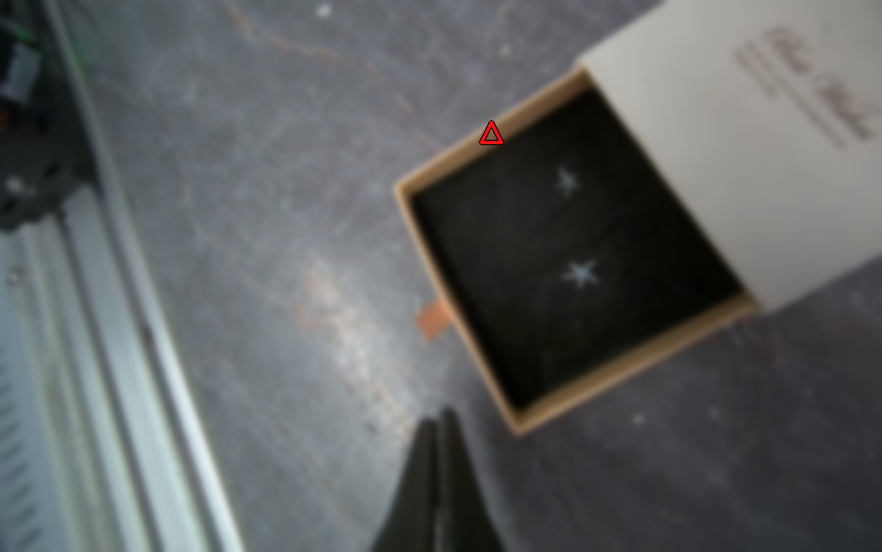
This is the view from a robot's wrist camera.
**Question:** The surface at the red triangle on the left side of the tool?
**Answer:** no

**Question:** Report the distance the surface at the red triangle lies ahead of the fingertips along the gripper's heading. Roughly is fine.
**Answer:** Roughly 7 centimeters.

